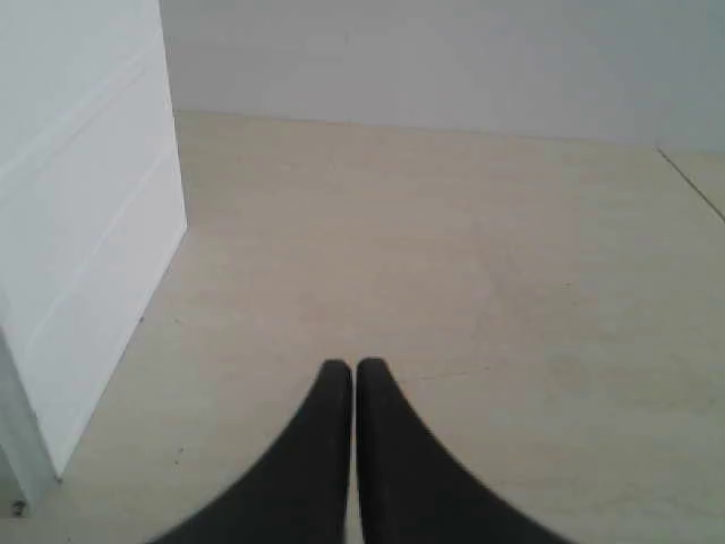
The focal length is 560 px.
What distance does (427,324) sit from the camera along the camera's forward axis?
1.283ft

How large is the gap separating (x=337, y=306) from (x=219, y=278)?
93 millimetres

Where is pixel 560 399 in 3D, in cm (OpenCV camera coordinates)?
(12.2, 9.3, 34.4)

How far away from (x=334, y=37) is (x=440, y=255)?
301 millimetres

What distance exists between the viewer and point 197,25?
617 mm

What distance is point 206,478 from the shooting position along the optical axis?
285 millimetres

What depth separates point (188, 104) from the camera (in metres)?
0.670

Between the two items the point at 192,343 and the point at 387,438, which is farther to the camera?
the point at 192,343

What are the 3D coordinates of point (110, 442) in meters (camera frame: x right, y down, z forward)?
(-0.132, 0.103, 0.298)

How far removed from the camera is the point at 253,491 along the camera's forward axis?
0.070 meters

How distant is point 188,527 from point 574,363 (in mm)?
351

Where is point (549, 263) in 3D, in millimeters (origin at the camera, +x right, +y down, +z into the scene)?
(156, 13, 464)

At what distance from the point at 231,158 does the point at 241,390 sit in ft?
1.027

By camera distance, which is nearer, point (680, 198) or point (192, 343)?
point (192, 343)

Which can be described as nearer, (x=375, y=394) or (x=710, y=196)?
(x=375, y=394)

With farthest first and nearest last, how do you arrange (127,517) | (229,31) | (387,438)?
1. (229,31)
2. (127,517)
3. (387,438)

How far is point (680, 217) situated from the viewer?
545 mm

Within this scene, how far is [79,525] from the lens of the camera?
10.26 inches

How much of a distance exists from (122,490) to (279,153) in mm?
393

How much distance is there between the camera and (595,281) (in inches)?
17.60

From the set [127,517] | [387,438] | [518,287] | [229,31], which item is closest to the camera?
[387,438]

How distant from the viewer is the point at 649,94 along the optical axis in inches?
25.05

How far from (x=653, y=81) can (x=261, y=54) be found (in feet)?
1.440
